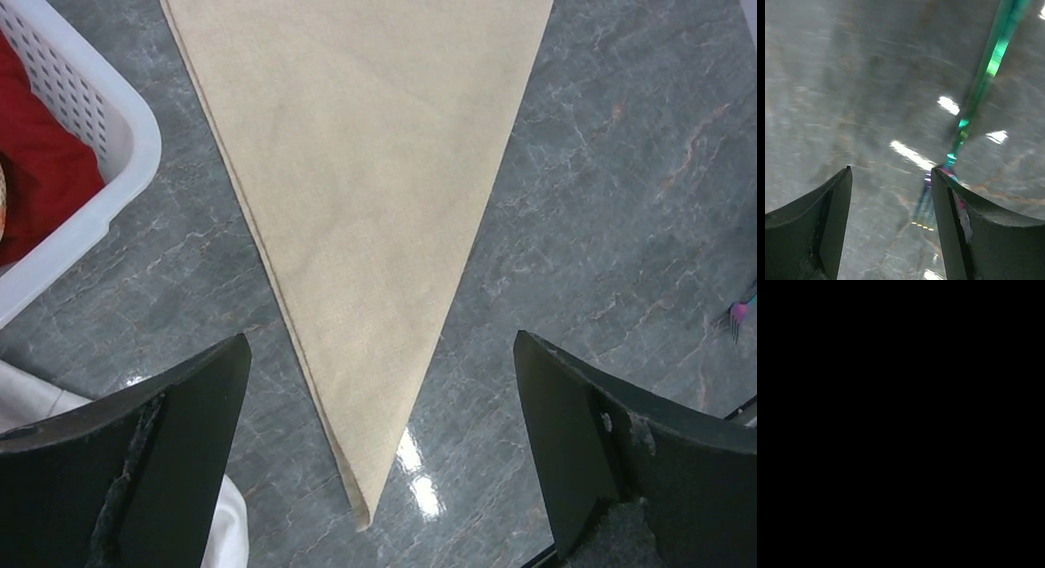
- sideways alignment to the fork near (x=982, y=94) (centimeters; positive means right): 5
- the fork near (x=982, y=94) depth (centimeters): 13
